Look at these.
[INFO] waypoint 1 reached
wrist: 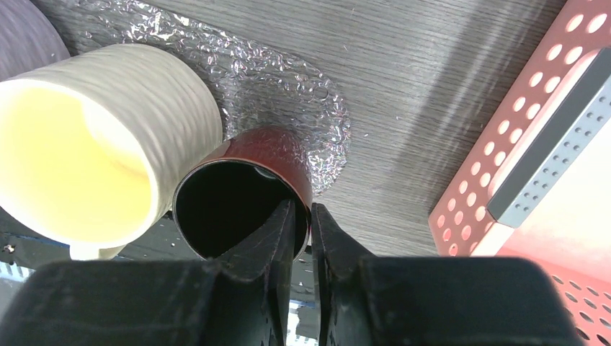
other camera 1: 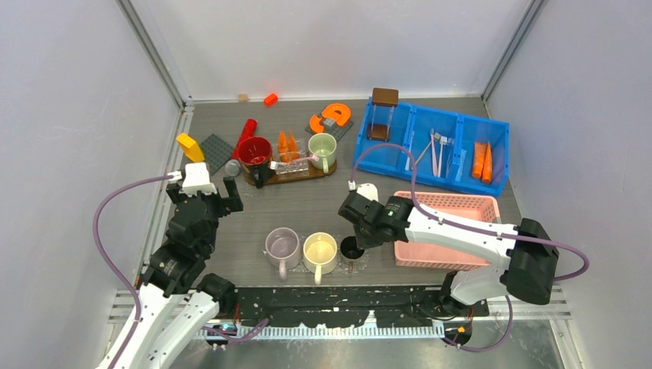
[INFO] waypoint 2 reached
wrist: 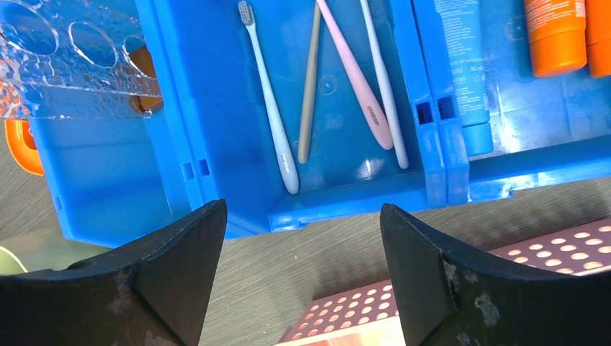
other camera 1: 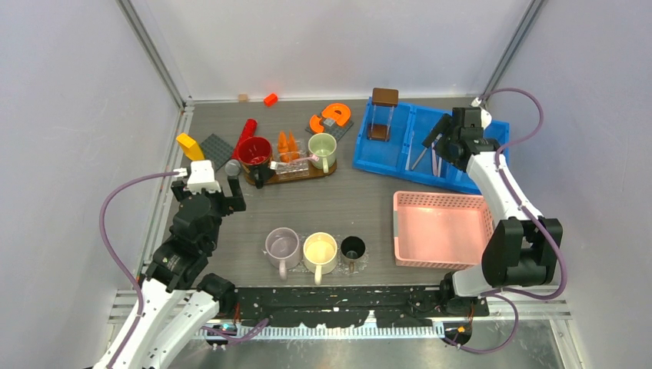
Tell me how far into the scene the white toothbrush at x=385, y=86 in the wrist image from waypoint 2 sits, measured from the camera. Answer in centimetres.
Approximately 25.9 centimetres.

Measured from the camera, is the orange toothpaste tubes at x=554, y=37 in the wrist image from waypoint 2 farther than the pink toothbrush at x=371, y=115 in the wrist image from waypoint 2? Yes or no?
no

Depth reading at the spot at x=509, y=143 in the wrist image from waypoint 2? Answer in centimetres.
The camera is 24.6 centimetres from the spot at x=509, y=143 in the wrist image from waypoint 2.

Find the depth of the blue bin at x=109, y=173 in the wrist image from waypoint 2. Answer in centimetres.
It's about 30.0 centimetres away.

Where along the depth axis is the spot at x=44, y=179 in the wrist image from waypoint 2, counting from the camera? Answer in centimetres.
Roughly 42.7 centimetres from the viewpoint.

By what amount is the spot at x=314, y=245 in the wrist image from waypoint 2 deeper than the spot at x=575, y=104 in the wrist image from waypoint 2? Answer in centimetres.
The gap is 8.7 centimetres.

